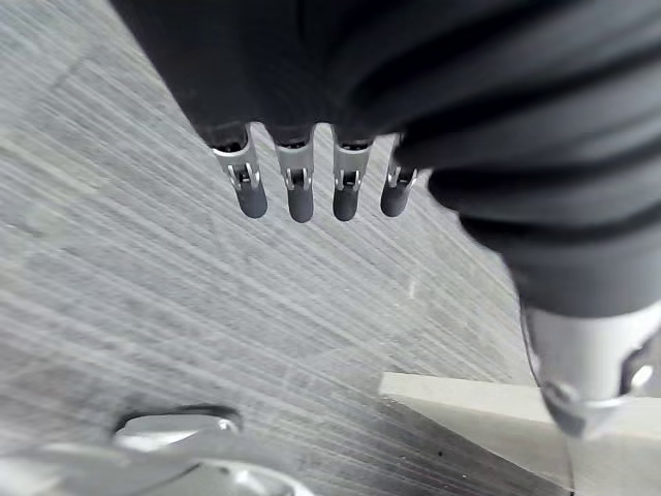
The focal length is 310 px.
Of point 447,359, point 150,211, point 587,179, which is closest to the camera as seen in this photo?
point 587,179

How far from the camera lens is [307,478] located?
61.6 cm

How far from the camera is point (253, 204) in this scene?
0.559ft

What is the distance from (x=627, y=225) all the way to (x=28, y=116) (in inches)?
27.31

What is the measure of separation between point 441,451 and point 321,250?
64.1cm

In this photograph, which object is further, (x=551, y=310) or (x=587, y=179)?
(x=551, y=310)

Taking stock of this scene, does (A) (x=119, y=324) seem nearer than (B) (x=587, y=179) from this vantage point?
No

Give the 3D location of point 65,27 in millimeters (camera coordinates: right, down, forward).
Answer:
(-456, -375, 518)

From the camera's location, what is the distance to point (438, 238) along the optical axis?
1.03 meters

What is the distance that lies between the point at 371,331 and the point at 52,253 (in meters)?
0.63

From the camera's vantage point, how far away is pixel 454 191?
78 millimetres

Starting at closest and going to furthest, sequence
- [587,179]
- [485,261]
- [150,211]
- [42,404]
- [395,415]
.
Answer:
[587,179] < [42,404] < [150,211] < [395,415] < [485,261]

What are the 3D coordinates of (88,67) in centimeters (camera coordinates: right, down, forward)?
(-42.1, -31.0, 52.7)

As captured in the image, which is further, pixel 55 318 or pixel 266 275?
pixel 266 275

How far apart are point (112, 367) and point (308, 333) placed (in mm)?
344

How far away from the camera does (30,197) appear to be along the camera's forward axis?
1.486ft

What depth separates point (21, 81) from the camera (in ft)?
1.54

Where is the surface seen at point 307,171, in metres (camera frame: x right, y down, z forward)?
(-0.016, -0.043, 0.165)

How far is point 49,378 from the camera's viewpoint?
42.5 cm

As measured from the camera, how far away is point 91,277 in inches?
18.71

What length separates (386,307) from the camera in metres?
0.83

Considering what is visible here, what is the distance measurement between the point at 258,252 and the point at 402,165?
23.19 inches

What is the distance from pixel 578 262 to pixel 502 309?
126.8cm
